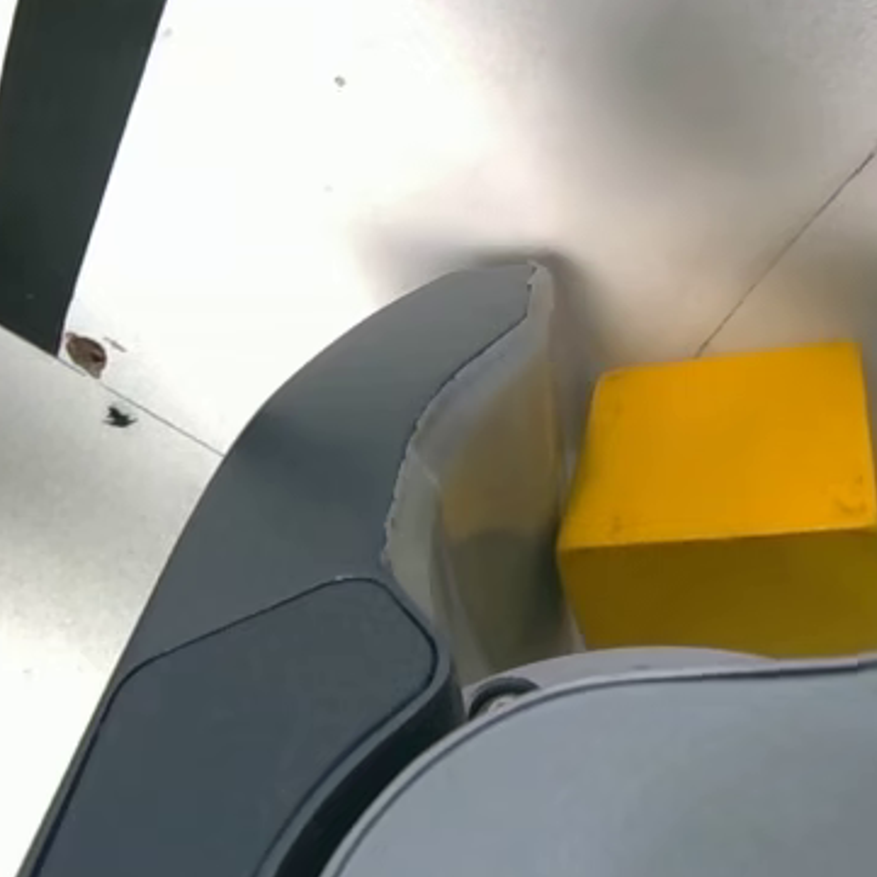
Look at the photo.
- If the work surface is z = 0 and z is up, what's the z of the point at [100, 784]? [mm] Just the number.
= 94
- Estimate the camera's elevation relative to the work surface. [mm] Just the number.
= 123
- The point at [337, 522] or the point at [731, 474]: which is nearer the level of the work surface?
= point at [731, 474]
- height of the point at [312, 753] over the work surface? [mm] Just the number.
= 90
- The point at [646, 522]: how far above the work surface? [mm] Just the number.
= 38
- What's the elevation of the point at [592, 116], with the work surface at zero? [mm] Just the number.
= 0
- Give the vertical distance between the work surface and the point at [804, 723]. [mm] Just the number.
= 86
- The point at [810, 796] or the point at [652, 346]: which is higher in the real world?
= point at [810, 796]
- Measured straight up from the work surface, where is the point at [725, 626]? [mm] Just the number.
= 42
